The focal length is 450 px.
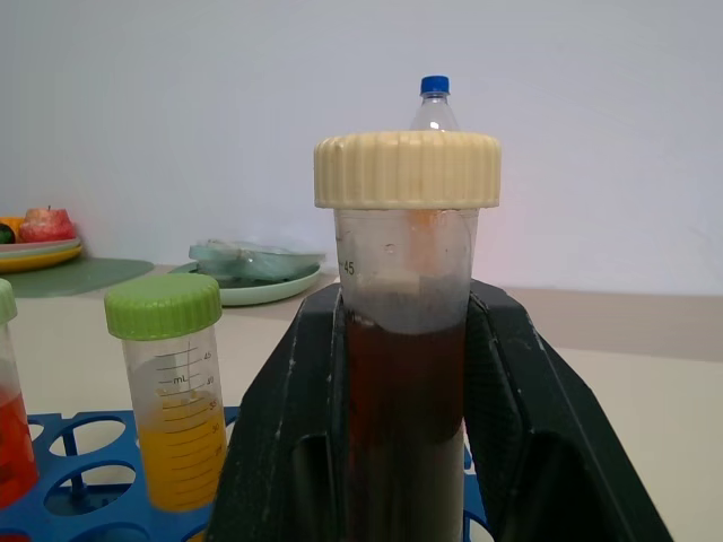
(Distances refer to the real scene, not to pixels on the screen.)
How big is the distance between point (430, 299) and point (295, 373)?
0.085ft

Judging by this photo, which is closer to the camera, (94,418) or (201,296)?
(201,296)

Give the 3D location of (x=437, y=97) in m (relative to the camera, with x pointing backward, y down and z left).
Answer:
(-0.472, -0.179, -0.084)

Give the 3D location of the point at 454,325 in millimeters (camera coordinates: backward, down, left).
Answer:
(-79, 10, -17)

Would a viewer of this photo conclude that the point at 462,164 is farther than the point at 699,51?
No

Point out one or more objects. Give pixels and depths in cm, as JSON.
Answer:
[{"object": "cream cap", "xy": [407, 169], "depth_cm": 6.9}]

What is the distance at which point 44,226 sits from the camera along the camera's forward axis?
71.5cm

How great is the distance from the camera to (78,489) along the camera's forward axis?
181mm

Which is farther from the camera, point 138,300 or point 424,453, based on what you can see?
point 138,300

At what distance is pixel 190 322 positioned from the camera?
124 millimetres

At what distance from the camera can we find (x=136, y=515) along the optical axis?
0.136 m

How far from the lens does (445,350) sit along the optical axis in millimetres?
79

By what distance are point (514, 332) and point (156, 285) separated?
10.5 centimetres

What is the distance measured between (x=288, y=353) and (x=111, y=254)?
0.801 metres

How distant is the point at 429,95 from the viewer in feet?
1.533

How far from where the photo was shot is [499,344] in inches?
2.70

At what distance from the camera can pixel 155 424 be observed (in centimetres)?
13.3
